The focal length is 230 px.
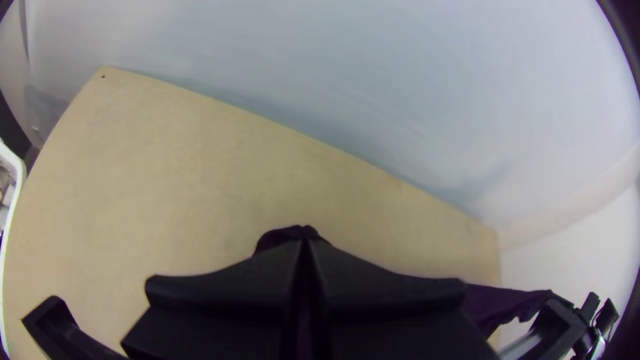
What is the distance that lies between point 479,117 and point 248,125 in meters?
0.395

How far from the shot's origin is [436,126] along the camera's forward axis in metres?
0.349

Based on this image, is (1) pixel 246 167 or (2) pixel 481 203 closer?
(1) pixel 246 167

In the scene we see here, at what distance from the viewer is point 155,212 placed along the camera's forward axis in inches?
8.89

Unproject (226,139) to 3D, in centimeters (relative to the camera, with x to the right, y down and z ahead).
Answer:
(-10.8, -6.2, 30.4)

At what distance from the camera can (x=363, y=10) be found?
0.204 metres

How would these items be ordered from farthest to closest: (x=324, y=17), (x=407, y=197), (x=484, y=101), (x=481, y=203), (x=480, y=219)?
(x=480, y=219), (x=481, y=203), (x=407, y=197), (x=484, y=101), (x=324, y=17)

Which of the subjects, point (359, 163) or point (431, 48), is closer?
point (431, 48)

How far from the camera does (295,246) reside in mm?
88

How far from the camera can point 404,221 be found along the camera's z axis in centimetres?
39.4

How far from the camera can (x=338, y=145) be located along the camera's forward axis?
42.2 cm

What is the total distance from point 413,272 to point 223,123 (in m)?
0.400

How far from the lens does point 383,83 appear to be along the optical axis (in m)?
0.296

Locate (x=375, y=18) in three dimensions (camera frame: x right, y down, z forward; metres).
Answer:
(0.084, -0.197, 0.211)

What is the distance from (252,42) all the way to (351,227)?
0.978 ft

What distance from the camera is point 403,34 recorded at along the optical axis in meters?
0.222

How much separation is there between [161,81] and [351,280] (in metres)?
0.387

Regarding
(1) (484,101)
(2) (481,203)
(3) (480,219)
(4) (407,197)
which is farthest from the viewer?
(3) (480,219)

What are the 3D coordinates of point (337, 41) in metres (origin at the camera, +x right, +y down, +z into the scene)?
(0.042, -0.180, 0.248)

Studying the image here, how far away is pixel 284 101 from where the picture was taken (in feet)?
1.130

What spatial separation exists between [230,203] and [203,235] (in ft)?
0.174

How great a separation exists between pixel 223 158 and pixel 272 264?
0.823 ft

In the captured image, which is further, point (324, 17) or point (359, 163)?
point (359, 163)
